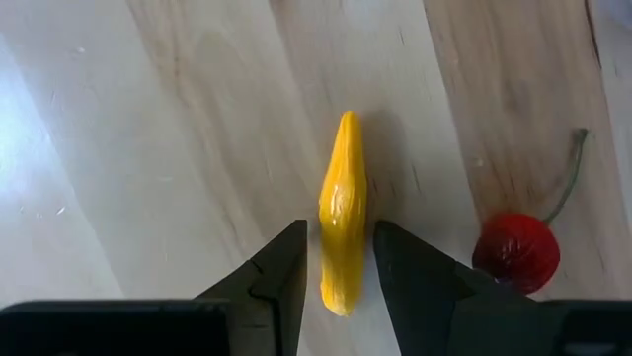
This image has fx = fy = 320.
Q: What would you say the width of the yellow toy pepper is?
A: 1.4 cm.
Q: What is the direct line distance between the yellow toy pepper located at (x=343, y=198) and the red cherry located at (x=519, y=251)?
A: 5.4 cm.
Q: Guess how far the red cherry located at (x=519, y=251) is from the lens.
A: 9.3 cm.
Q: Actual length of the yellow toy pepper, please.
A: 6.6 cm.
